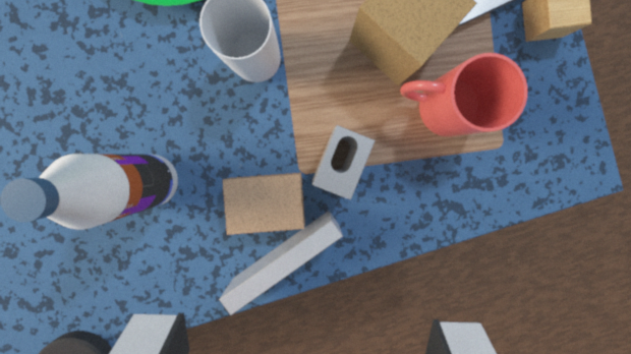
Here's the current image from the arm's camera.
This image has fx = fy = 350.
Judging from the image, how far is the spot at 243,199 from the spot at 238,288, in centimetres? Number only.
9

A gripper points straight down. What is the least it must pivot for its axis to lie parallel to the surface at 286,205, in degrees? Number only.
90

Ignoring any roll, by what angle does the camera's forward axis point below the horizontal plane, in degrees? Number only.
86

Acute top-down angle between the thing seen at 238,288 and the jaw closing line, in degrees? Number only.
37

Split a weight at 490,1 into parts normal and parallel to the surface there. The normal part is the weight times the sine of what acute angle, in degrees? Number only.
90

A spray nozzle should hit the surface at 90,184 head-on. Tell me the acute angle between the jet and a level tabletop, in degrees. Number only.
27

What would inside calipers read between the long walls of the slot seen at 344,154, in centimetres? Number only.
2

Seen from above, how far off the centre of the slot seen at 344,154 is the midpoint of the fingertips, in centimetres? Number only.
7

